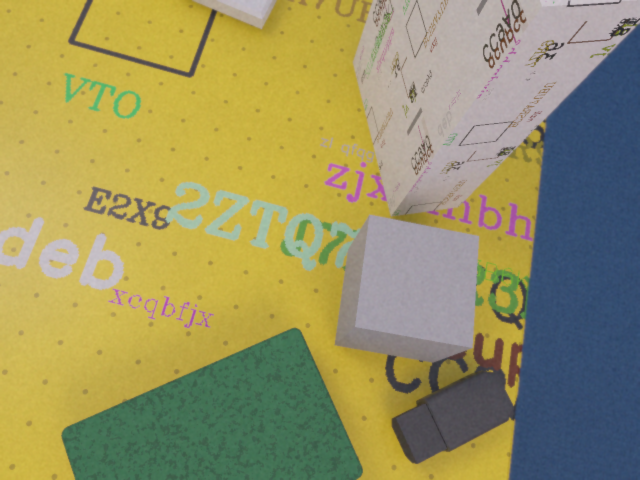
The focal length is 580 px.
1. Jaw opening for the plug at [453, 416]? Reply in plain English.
The plug at [453, 416] is roughly 2.5 cm across.
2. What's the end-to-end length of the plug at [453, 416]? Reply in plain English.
From one end to the other, the plug at [453, 416] is roughly 5.5 cm.
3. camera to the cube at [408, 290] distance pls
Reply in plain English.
The cube at [408, 290] lies at roughly 23.8 cm from the camera.
